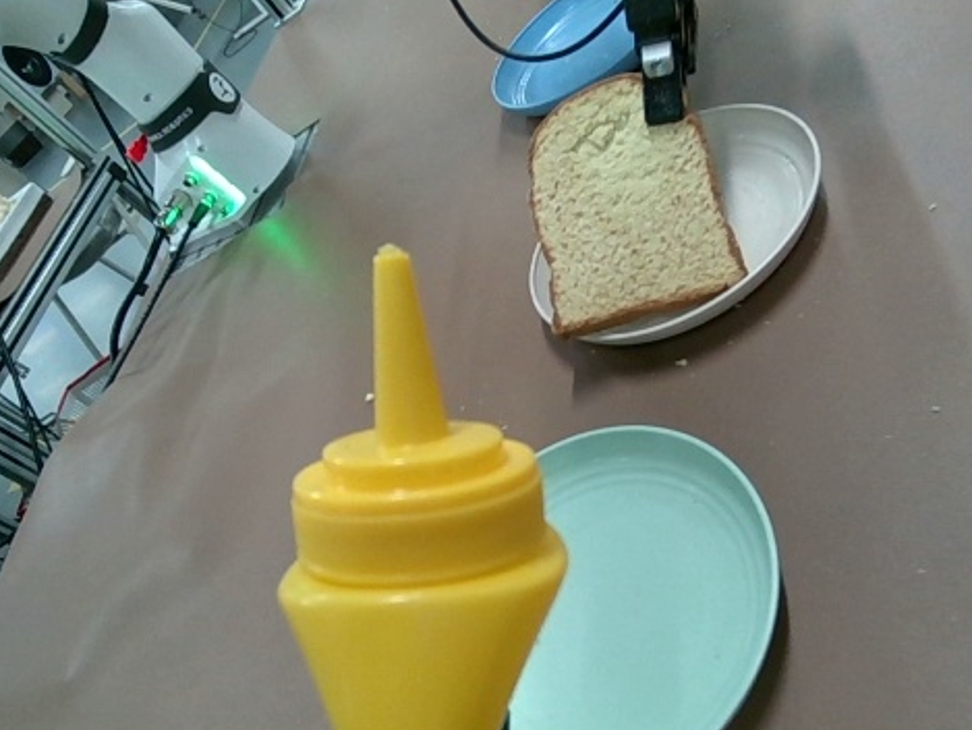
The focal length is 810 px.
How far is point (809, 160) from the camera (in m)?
0.473
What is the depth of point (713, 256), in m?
0.464
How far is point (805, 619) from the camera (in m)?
0.345
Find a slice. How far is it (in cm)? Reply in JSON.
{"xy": [635, 231], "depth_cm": 50.1}
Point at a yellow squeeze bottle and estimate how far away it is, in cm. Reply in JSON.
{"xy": [417, 592], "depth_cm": 10.3}
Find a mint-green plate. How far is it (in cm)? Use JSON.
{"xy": [647, 656], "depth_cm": 37.0}
